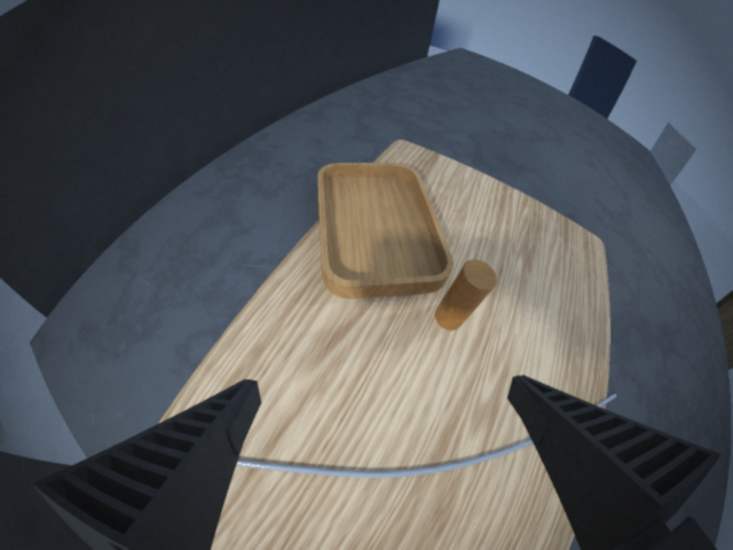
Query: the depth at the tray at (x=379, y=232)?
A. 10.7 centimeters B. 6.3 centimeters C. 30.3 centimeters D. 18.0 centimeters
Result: C
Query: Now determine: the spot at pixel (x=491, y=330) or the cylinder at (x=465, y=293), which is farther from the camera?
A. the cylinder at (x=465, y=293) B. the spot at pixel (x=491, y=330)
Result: B
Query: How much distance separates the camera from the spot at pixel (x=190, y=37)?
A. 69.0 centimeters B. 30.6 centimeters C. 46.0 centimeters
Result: B
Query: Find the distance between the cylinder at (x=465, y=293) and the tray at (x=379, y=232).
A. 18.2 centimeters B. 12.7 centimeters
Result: B
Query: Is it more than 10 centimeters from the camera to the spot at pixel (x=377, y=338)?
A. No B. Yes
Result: B
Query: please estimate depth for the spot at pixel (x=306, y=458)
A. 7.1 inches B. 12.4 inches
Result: A
